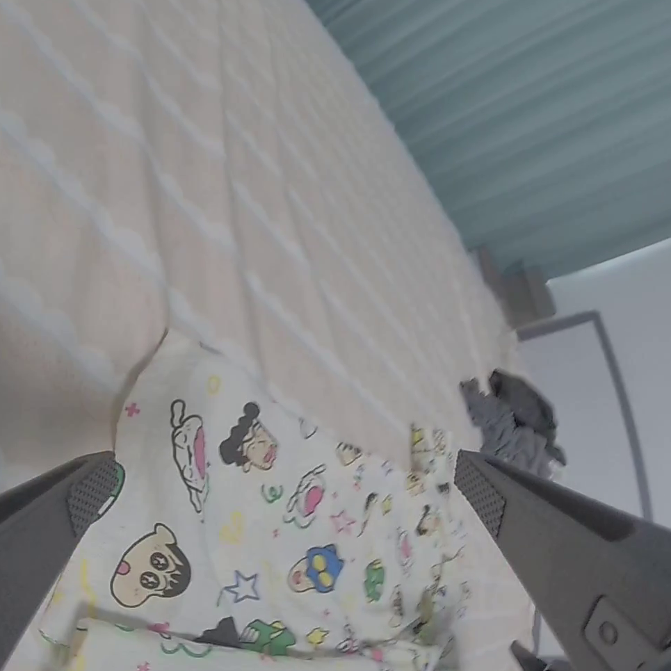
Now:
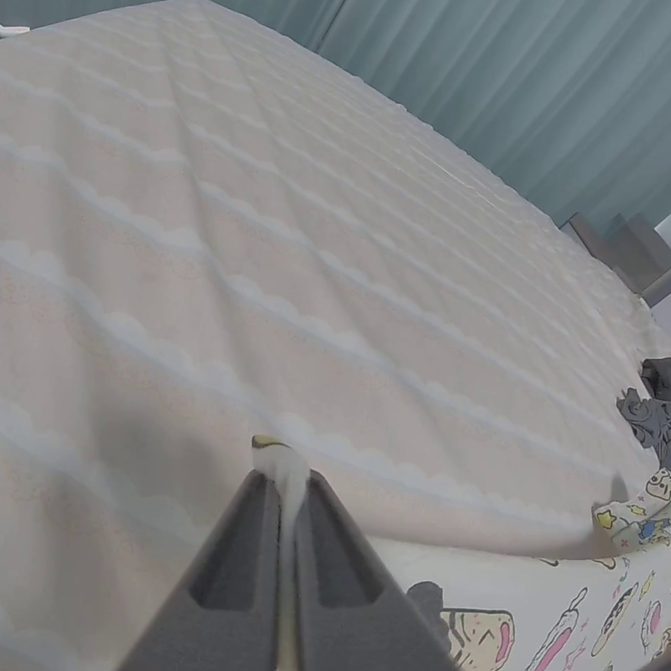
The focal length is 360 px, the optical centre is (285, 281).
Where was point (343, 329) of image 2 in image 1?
[291, 239]
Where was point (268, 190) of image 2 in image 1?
[266, 131]
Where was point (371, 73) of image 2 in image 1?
[363, 60]
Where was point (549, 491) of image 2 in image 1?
[392, 402]
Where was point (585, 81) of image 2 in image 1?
[537, 141]
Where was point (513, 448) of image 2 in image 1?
[374, 361]
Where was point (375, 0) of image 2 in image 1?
[394, 2]
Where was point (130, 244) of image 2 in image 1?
[180, 134]
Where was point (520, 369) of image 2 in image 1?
[394, 320]
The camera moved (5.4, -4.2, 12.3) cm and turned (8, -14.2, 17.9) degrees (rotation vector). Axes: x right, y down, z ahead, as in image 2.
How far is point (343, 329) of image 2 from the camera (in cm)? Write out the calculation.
Match in image 1: (291, 239)
Lens distortion: small
Corrected for the turn = (291, 239) rotated by (-8, 14.2, -17.9) degrees = (375, 274)
Shift in y = 274 − 329 = -55 px
Pixels from centre = 274 − 281 = -7 px
Depth = (focal length × move down − pixels from centre × move ahead) ÷ shift = (360 × (-4.2) − (-7) × 12.3) ÷ (-55) = (-1512 − (-86.1)) ÷ (-55) = -1425.9 ÷ (-55) = 25.9 cm
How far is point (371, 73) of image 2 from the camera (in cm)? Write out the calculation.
Match in image 1: (363, 60)
Lens distortion: too large to triangulate
Estimated depth ≈ 107.2 cm
